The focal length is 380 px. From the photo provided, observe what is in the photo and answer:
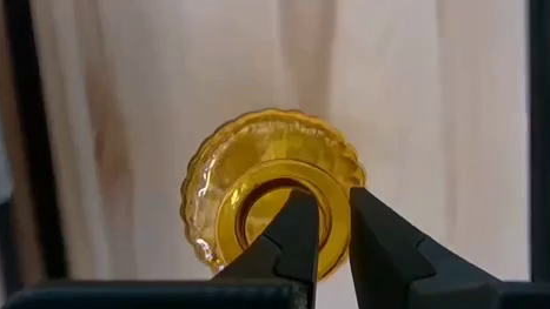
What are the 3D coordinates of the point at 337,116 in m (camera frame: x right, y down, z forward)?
(0.032, -0.019, 0.192)

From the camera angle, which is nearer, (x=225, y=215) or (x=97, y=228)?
(x=225, y=215)

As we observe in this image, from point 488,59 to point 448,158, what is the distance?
2.23 inches

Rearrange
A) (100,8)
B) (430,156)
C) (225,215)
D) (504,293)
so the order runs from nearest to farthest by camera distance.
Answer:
1. (504,293)
2. (225,215)
3. (100,8)
4. (430,156)

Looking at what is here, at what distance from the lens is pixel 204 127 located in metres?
0.19

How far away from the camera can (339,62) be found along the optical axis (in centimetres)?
18.7

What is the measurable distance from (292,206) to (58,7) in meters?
0.15

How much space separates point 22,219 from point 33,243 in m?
0.01

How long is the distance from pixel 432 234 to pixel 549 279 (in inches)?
3.21

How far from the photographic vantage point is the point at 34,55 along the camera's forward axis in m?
0.18

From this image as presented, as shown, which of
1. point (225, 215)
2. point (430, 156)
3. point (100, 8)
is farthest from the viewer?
point (430, 156)

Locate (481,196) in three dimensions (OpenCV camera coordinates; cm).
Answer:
(11.4, 2.4, 20.4)

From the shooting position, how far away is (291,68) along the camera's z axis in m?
0.19

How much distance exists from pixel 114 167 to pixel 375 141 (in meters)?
0.13

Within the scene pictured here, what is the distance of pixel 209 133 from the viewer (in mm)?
188

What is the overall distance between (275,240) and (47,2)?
16.7 cm

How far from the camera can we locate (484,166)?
20.2cm

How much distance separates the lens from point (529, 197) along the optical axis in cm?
20.7

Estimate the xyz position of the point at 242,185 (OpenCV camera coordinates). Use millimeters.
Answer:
(-9, 9, 112)

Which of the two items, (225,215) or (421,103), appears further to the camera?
(421,103)

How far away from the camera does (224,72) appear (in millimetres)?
184

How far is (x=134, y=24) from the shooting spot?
178 mm
